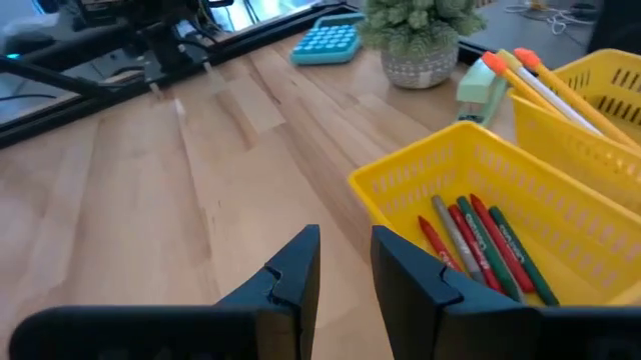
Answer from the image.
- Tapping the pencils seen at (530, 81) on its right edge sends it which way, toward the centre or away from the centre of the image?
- toward the centre
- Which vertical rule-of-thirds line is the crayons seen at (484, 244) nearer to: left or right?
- right
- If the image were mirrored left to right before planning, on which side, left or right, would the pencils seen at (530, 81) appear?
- left
